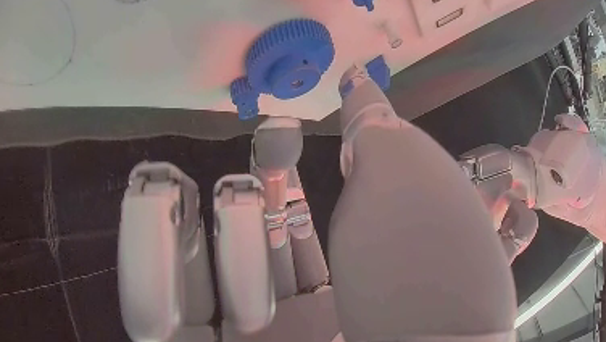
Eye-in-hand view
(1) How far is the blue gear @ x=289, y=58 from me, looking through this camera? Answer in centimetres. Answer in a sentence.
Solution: The estimated depth of the blue gear @ x=289, y=58 from the camera is 12.3 cm.
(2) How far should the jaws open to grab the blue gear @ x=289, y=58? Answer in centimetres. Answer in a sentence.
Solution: For the blue gear @ x=289, y=58, the width is 5.7 cm.
